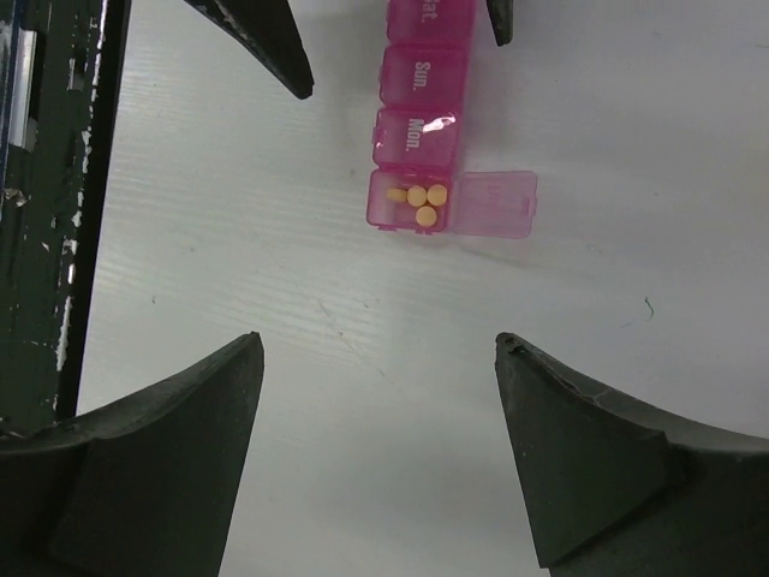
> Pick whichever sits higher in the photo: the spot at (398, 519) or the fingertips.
The fingertips are higher in the photo.
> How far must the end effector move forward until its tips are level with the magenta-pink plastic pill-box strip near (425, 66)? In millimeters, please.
130 millimeters along the approach axis.
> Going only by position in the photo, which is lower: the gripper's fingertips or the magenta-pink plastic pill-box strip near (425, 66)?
The gripper's fingertips are lower in the photo.
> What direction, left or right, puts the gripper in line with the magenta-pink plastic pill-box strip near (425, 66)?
My answer: right.
